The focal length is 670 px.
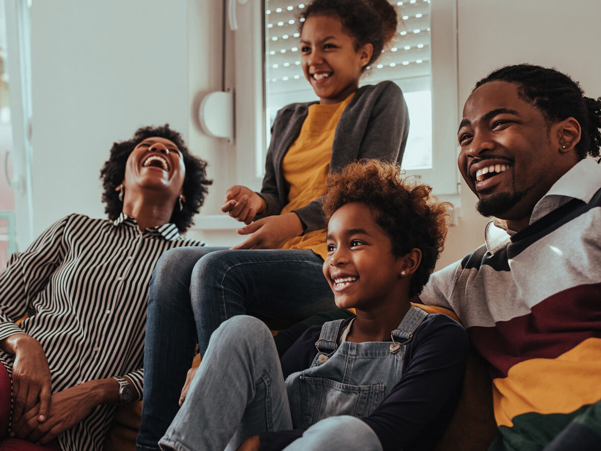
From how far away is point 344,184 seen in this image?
1.45m

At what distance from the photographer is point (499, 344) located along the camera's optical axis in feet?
4.07

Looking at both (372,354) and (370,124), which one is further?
(370,124)

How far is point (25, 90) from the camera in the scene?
125 inches

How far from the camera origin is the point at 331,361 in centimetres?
130

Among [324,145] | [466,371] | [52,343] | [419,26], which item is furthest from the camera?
[419,26]

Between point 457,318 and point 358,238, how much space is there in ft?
0.86

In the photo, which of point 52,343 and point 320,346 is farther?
point 52,343

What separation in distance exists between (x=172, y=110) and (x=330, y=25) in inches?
37.0

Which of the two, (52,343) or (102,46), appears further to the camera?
(102,46)

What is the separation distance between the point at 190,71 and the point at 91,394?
1.49 meters

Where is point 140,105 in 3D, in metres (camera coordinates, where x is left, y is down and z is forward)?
(0.67, -0.50, 2.76)

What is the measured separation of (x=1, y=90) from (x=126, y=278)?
7.93 feet

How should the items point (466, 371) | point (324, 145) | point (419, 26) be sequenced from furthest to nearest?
point (419, 26), point (324, 145), point (466, 371)

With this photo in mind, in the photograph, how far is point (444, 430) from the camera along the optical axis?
1.27 m

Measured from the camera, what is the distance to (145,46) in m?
2.74

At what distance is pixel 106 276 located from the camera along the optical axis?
1.78 m

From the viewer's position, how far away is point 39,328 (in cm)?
172

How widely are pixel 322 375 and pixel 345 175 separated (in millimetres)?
434

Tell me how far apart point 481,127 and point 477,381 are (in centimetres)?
48

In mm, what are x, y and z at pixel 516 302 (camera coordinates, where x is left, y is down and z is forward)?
(-390, 140, 1238)

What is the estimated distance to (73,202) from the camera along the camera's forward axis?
290 centimetres

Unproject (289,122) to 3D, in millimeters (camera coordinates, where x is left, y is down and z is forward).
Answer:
(36, -324, 2117)
